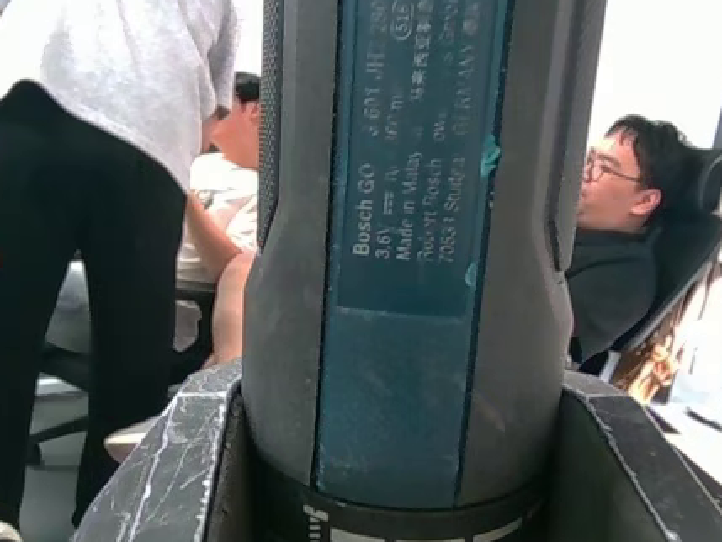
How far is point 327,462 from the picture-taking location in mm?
68

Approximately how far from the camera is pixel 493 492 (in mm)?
70

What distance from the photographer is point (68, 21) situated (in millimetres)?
990

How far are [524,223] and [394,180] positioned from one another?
0.043 feet

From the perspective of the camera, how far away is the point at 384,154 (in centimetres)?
6.2

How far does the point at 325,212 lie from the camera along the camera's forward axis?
2.49 inches

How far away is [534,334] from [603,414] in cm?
1.4

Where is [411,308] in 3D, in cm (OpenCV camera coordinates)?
(0.5, 0.4, 6.3)

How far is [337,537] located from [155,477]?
0.02 m

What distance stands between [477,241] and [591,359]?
1.37 meters

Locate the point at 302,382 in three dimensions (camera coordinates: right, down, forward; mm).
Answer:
(-6, 11, 67)

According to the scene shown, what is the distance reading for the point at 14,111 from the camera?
967mm

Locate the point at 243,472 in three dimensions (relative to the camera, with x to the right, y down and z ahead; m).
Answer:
(-0.013, 0.022, 0.072)

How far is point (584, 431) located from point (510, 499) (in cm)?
1.1

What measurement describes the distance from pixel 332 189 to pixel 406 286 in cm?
1.2

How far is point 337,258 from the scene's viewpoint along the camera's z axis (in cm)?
6.3

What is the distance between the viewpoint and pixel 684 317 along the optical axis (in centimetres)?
137.6

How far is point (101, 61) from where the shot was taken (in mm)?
1001
